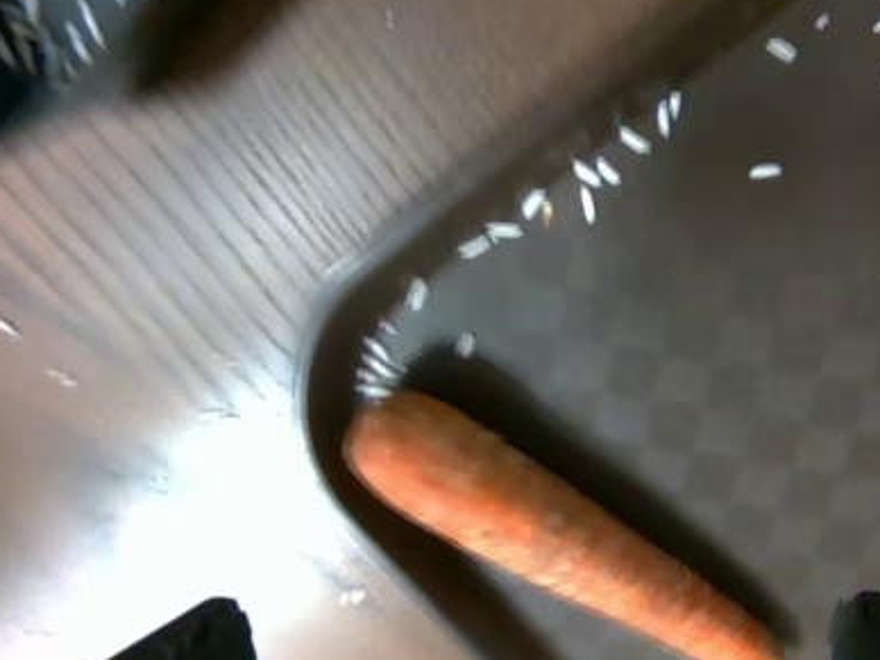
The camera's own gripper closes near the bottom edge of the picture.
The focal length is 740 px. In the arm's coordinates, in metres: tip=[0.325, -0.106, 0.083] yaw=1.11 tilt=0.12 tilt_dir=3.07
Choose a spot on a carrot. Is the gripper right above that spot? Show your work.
Carrot: at (443, 468)
Spot straight below the gripper: (549, 384)
Offset right in the image ≈ -0.024 m
Offset up in the image ≈ -0.014 m
Image right, in the arm's axes = (cos(yaw), sin(yaw)) = (cos(1.11), sin(1.11)) = (0.445, 0.896)
Image up, in the arm's axes = (-sin(yaw), cos(yaw)) = (-0.896, 0.445)
Move = offset right × image right + offset up × image up = -0.024 × (0.445, 0.896) + (-0.014) × (-0.896, 0.445) = (0.002, -0.028) m
Goal = tip + move = (0.325, -0.106) + (0.002, -0.028) = (0.327, -0.134) m
Distance to move = √(0.002² + (-0.028)²) = 0.028 m
Lined up (within 0.02 m)? 0.028 ≥ 0.02, so no
